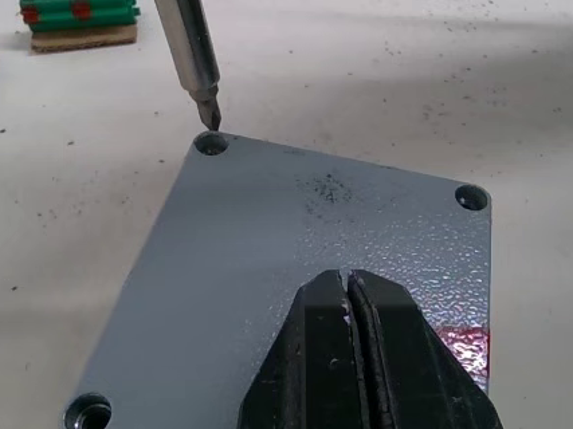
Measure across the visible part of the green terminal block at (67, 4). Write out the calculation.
Actual span ≈ 4.5 cm
Edges: (20, 4), (134, 4)
Apparent span = 134 - 20 = 114 px
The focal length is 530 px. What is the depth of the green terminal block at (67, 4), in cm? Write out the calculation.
Distance from the camera = focal length * actual span / apparent span = 530 * 4.5 / 114 = 20.9 cm
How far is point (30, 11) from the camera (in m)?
0.217
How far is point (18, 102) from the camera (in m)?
0.202
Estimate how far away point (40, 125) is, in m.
0.195
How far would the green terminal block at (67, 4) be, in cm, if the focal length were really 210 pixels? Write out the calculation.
Distance from the camera = focal length * actual span / apparent span = 210 * 4.5 / 114 = 8.3 cm
